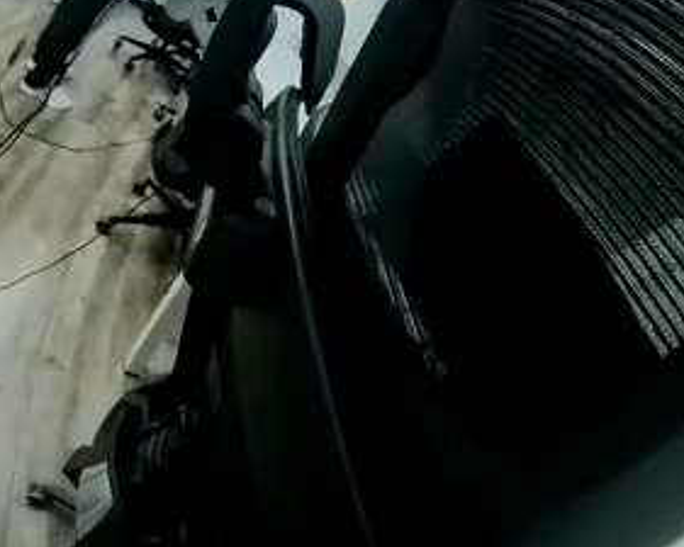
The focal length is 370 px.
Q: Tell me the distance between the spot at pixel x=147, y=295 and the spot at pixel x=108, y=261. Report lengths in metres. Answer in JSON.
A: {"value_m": 0.19}
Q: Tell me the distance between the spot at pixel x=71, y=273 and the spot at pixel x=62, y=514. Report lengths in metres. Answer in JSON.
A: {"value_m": 0.79}
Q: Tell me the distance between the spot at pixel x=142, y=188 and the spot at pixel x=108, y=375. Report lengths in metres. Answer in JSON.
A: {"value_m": 0.99}
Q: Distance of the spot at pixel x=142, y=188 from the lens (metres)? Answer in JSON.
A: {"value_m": 1.67}
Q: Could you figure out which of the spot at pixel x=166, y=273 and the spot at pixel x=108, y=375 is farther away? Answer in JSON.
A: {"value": "spot at pixel x=166, y=273"}
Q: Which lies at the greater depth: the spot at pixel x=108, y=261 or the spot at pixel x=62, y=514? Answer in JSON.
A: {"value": "spot at pixel x=108, y=261"}
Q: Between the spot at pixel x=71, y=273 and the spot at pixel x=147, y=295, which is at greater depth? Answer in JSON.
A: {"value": "spot at pixel x=147, y=295"}
